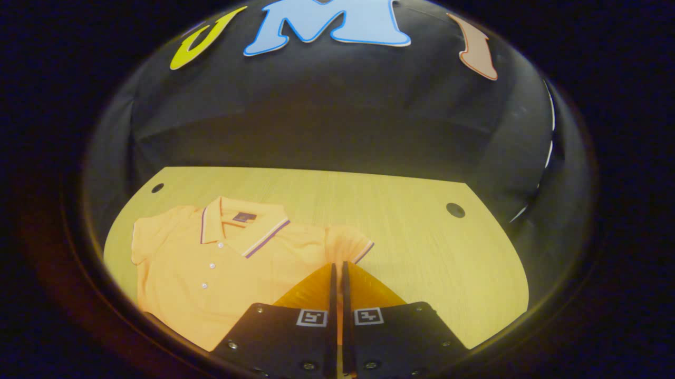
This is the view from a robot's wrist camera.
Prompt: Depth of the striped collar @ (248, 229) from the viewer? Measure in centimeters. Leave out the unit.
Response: 24.4

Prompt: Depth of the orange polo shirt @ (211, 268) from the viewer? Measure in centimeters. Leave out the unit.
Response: 16.8

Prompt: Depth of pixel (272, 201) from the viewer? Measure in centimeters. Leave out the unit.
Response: 31.2

